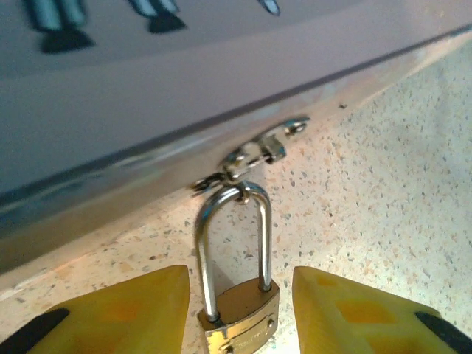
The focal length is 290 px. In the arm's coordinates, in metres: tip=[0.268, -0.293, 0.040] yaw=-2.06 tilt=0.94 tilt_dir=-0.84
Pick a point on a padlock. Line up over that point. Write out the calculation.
Padlock: at (238, 320)
Where the gripper would land: (210, 284)
Offset right in the picture ≈ 0.006 m
Offset up in the picture ≈ -0.013 m
Picture right, in the arm's axes = (cos(yaw), sin(yaw)) = (cos(-2.06), sin(-2.06)) = (-0.470, -0.883)
Picture up, in the arm's axes = (-sin(yaw), cos(yaw)) = (0.883, -0.470)
Move = offset right * picture right + offset up * picture up = 0.006 * (-0.470, -0.883) + (-0.013) * (0.883, -0.470) = (-0.014, 0.001) m
Goal = tip + move = (0.268, -0.293) + (-0.014, 0.001) = (0.254, -0.292) m
Length of the move = sqrt((-0.014)^2 + 0.001^2) = 0.014 m
Lined up before the move (within 0.02 m)? 0.014 < 0.02, so yes
